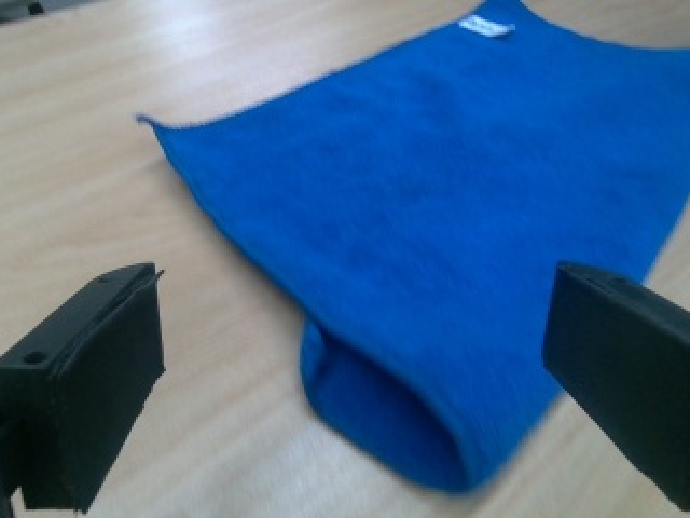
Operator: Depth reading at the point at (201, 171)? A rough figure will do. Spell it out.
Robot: two hundred twenty-one millimetres
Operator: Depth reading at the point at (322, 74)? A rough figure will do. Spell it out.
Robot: two hundred ninety-two millimetres
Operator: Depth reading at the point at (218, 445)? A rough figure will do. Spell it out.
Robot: one hundred forty-four millimetres
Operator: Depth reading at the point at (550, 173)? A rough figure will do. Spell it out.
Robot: two hundred forty-one millimetres
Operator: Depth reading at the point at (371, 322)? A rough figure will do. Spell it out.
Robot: one hundred seventy-eight millimetres
